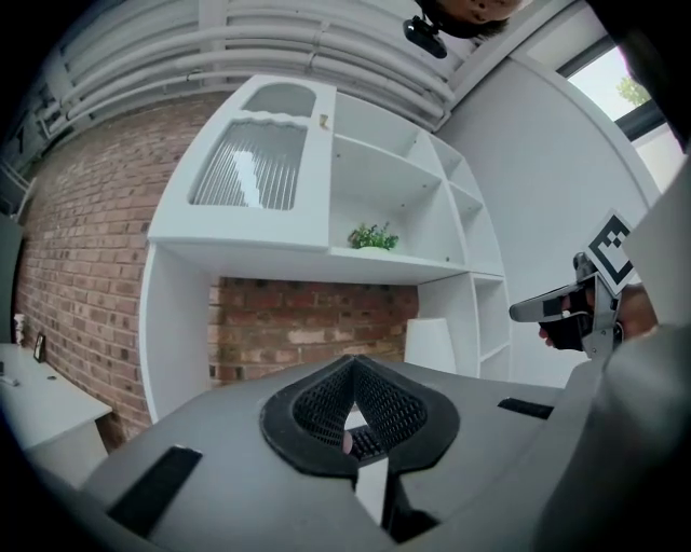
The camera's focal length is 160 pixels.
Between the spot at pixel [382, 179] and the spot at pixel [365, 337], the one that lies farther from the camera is the spot at pixel [365, 337].
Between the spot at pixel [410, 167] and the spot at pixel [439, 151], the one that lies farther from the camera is the spot at pixel [439, 151].
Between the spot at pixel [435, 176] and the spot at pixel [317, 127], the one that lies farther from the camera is the spot at pixel [435, 176].
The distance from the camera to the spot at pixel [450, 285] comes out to 18 inches.
